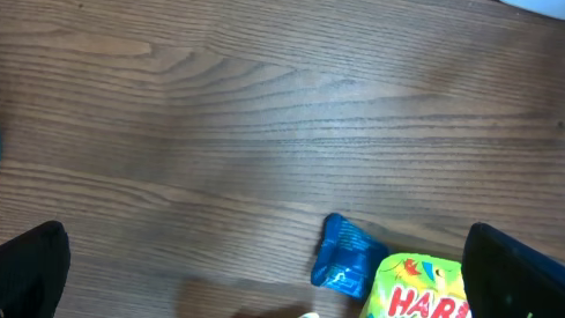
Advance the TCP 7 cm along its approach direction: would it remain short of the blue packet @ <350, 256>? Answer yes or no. yes
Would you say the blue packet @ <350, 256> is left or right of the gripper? The blue packet @ <350, 256>? right.
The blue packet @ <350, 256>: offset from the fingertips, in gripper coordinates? The gripper should go 7.5 cm to the right, 17.2 cm down and 15.6 cm forward.
